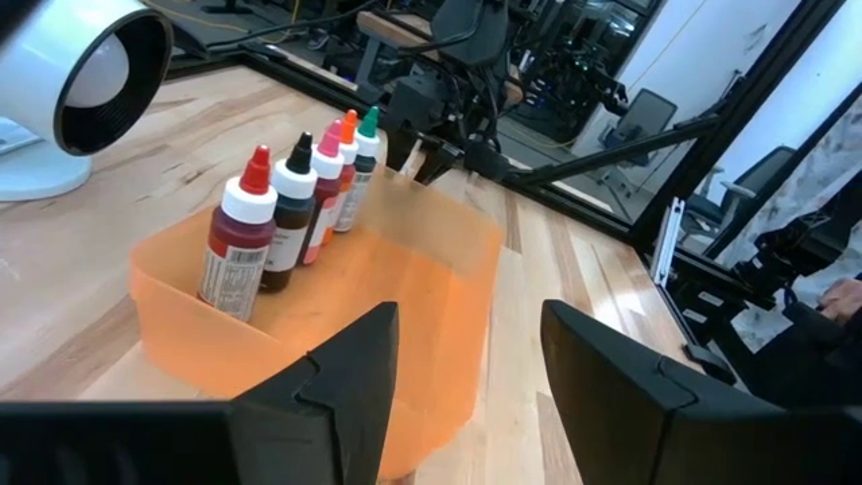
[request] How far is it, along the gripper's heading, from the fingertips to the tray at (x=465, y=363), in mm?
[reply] About 133mm along the axis.
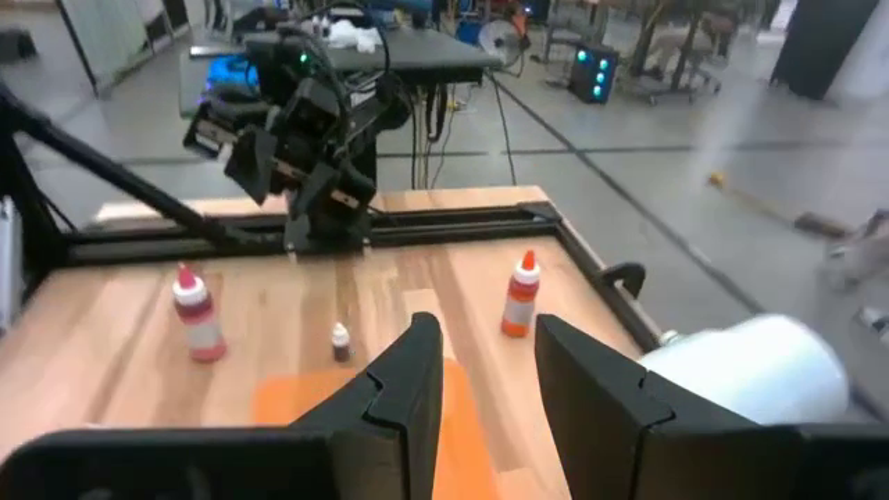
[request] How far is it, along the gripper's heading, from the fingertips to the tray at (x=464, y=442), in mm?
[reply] About 238mm along the axis.
